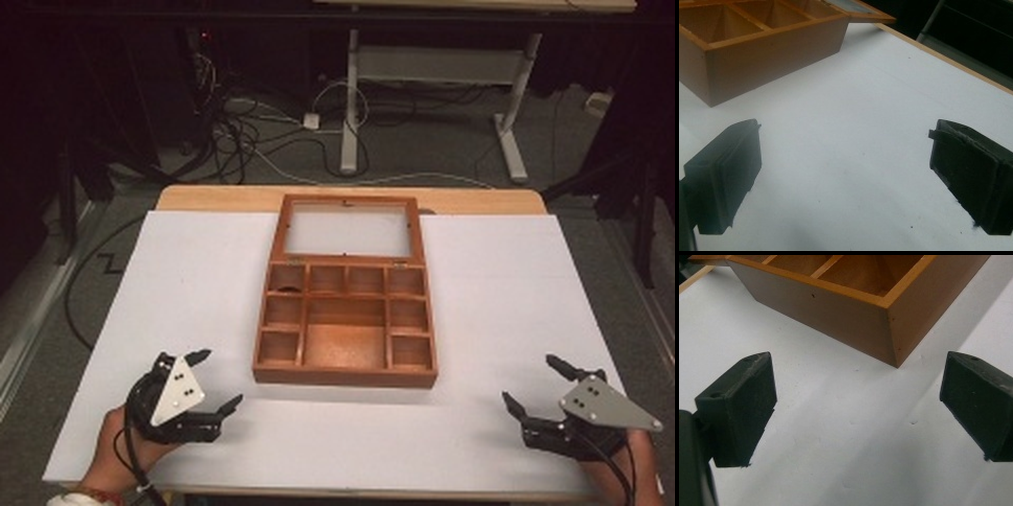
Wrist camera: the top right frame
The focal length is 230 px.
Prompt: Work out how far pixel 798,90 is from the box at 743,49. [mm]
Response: 70 millimeters

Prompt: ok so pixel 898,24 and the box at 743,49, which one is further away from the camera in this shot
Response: Pixel 898,24, it's more distant.

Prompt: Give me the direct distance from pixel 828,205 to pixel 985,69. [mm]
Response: Somewhere around 1692 millimeters.

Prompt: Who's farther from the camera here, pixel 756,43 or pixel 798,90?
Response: That's pixel 798,90.

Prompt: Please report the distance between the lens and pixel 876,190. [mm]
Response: 171 millimeters from the camera.

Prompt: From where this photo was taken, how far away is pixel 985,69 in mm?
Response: Maybe 1522 millimeters.

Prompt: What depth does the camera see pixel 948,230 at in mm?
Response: That's 167 millimeters.

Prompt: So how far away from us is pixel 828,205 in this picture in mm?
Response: The depth is 150 millimeters.

